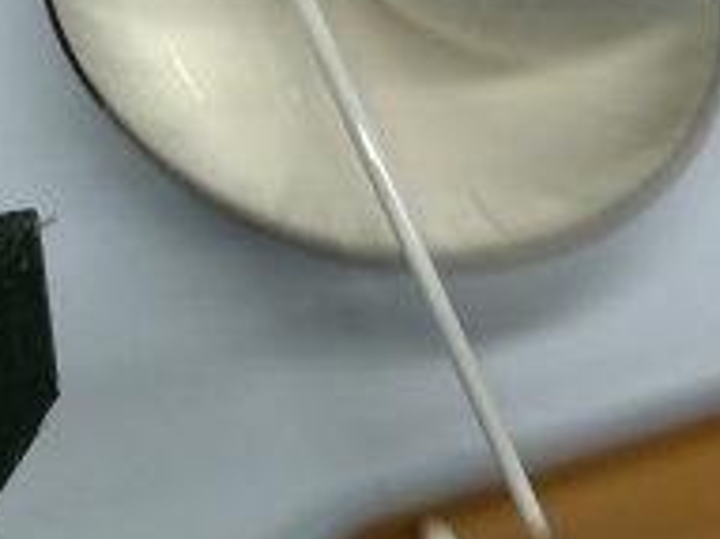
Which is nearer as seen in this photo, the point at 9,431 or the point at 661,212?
the point at 9,431

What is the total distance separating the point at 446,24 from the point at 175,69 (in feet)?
0.229

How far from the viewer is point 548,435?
0.654ft

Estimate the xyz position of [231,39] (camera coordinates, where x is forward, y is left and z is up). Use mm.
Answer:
(215, 34, 61)

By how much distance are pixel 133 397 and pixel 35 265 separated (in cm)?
9.9

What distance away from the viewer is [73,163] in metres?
0.202

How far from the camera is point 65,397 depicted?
18.3 centimetres

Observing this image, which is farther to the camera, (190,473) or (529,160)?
(529,160)

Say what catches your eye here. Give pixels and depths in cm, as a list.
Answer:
- thin white chopstick (382,171): 19.5 cm
- saucer (194,35): 21.3 cm

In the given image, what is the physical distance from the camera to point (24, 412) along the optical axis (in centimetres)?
9.0

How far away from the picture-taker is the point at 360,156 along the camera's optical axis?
202 mm

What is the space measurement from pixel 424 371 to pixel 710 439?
0.240 ft

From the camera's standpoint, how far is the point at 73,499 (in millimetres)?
176

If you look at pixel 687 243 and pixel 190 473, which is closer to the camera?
pixel 190 473

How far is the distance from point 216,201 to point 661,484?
12.4 cm

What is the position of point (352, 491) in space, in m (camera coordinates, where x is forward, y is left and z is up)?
(0.188, 0.002, -0.050)

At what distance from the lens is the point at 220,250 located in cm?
20.1

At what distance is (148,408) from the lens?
18.5 cm
